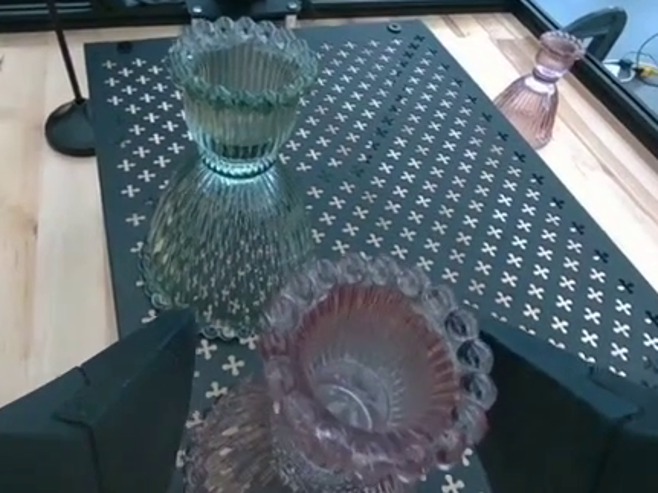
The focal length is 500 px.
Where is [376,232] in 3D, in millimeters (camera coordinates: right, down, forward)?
(20, -6, 218)

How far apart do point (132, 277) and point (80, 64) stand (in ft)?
1.255

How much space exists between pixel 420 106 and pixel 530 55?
40.6 centimetres

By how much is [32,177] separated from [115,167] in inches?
8.26

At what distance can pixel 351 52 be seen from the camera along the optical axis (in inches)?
11.88

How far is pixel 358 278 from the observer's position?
0.300 feet

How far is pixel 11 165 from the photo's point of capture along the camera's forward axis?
37.4 cm

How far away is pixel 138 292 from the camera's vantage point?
17.9 centimetres

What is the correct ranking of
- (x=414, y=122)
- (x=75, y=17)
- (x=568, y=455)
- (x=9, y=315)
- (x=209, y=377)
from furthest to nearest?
(x=75, y=17) → (x=9, y=315) → (x=414, y=122) → (x=209, y=377) → (x=568, y=455)

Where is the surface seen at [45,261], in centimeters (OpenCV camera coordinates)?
(-19.9, 1.1, 32.9)

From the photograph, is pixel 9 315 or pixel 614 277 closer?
pixel 614 277

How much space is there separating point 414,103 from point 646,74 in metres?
2.581

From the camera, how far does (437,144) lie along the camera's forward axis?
0.261 meters

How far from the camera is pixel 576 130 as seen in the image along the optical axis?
1.746 feet

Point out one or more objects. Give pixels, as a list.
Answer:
- brownish-pink glass holder (365, 360)
- olive-green glass holder (228, 161)

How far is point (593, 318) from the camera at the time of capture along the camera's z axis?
21.0 centimetres

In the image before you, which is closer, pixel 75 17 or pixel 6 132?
pixel 6 132

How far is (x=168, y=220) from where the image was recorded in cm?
16.0
